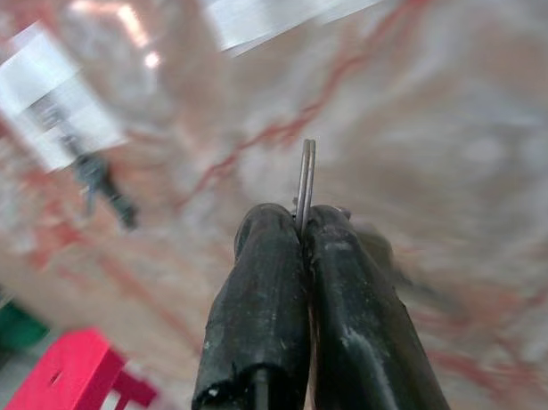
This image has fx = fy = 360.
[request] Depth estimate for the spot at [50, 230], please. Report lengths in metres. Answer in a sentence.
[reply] It's roughly 0.381 m from the lens.
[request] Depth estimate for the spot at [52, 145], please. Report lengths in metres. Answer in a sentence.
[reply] It's roughly 0.306 m from the lens.
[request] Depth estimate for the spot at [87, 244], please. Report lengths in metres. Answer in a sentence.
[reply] It's roughly 0.378 m from the lens.
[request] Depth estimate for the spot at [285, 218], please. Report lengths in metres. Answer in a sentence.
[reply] It's roughly 0.084 m from the lens.
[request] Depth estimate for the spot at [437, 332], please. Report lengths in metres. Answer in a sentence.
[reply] It's roughly 0.335 m from the lens.
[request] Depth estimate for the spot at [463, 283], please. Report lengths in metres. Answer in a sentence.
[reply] It's roughly 0.295 m from the lens.
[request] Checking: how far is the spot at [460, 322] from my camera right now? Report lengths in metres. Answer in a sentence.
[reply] It's about 0.321 m away.
